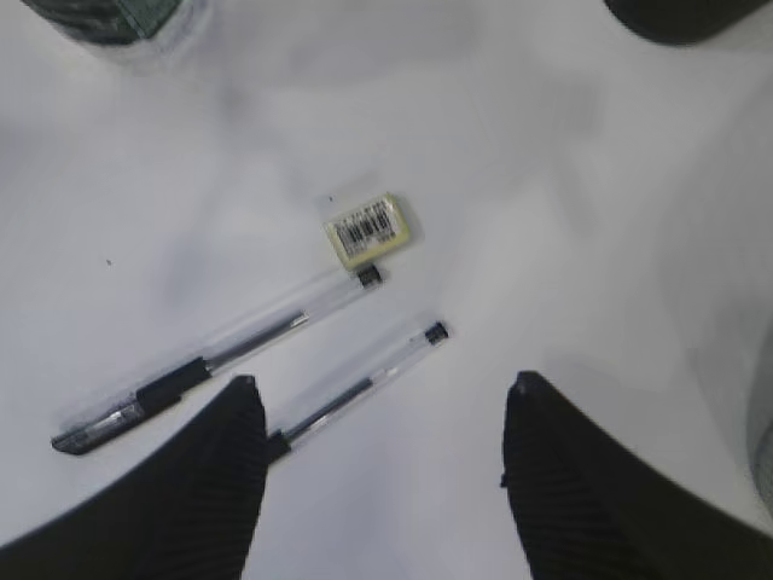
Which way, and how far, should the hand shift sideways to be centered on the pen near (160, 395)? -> Left by 0.091 metres
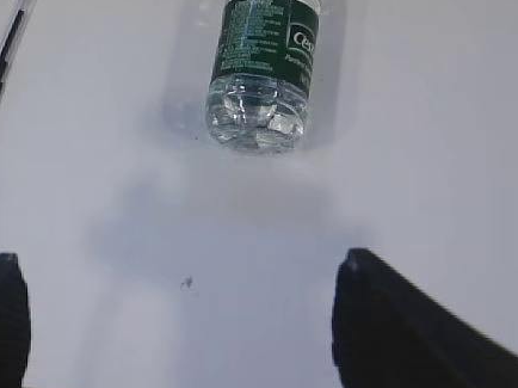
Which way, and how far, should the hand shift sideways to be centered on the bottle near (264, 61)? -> Right by 0.054 metres
